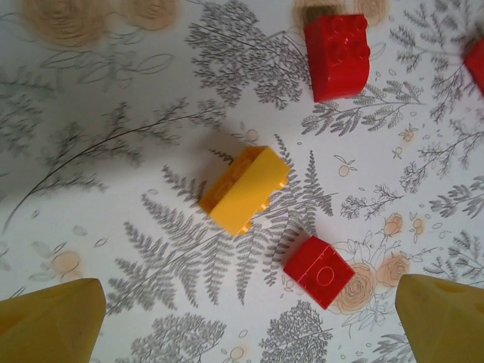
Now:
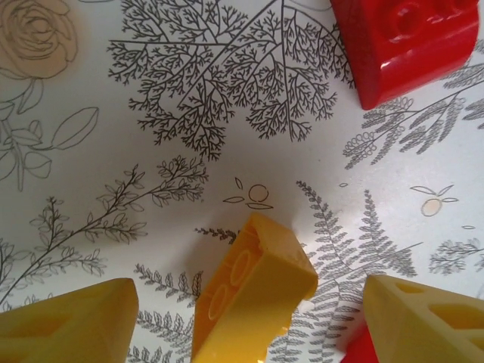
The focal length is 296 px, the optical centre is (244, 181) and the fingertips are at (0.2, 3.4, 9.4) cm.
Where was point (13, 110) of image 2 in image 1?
[121, 41]
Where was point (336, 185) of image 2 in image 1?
[295, 142]
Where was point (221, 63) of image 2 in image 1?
[247, 54]
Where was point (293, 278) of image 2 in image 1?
[277, 164]
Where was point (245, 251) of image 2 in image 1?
[245, 161]
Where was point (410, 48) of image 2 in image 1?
[341, 72]
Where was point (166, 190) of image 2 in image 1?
[199, 118]
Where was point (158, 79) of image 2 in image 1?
[212, 51]
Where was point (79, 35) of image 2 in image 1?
[177, 14]
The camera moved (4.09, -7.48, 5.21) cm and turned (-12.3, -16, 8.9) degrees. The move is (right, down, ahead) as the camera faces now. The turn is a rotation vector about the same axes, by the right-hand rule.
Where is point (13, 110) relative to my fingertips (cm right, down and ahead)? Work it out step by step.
In image 1: (121, 41)
Lens distortion: small
With the camera's turn undone = (121, 41) rotated by (12.3, 16, -8.9) degrees = (176, -13)
Disparity in x = 176 - 13 = 163 px
Pixels from centre = 176 - 244 = -68 px
Depth = (focal length · move right - pixels from centre · move ahead) / disparity = (296 · 4.09 - (-68) · 5.21) / 163 = (1210.64 - (-354.28)) / 163 = 1564.92 / 163 = 9.6 cm
Right of the camera = (x - centre x) · depth / focal length = (13 - 244) · 9.6 / 296 = -7.5 cm
Down from the camera = (y - centre y) · depth / focal length = (110 - 181) · 9.6 / 296 = -2.3 cm
Offset = (right, down, depth) - fingertips = (-7.5, -2.3, 9.6) - (0.2, 3.4, 9.4) = (-7.7, -5.7, 0.2) cm
Between the fingers? no
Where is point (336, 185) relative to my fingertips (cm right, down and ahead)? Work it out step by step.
In image 1: (295, 142)
Lens distortion: small
With the camera's turn undone = (295, 142) rotated by (12.3, 16, -8.9) degrees = (380, 51)
Disparity in y = 51 - 185 = -134 px
Pixels from centre = 51 - 181 = -130 px
Depth = (focal length · move down - pixels from centre · move ahead) / disparity = (296 · (-7.48) - (-130) · 5.21) / (-134) = (-2214.08 - (-677.3)) / (-134) = -1536.78 / (-134) = 11.5 cm
Right of the camera = (x - centre x) · depth / focal length = (336 - 244) · 11.5 / 296 = 3.6 cm
Down from the camera = (y - centre y) · depth / focal length = (185 - 181) · 11.5 / 296 = 0.2 cm
Offset = (right, down, depth) - fingertips = (3.6, 0.2, 11.5) - (0.2, 3.4, 9.4) = (3.4, -3.2, 2.1) cm
Between the fingers? no
